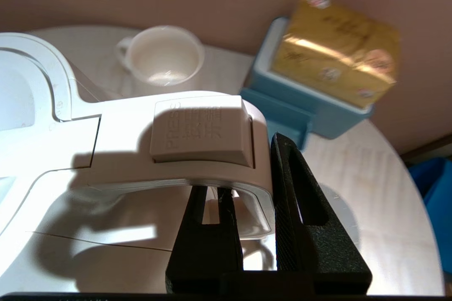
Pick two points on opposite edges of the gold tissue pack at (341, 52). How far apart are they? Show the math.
True span ≈ 13.3 cm
Opposite edges: (286, 29), (397, 76)
Span in pixels = √((397 − 286)² + (76 − 29)²) = 121 px
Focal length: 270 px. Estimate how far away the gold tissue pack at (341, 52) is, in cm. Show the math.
Depth = focal length × true span ÷ span in pixels = 270 × 13.3 ÷ 121 = 29.7 cm
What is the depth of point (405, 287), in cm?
35.7
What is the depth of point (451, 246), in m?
0.605
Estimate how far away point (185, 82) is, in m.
0.320
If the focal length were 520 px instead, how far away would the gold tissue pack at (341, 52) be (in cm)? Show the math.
Depth = focal length × true span ÷ span in pixels = 520 × 13.3 ÷ 121 = 57.2 cm
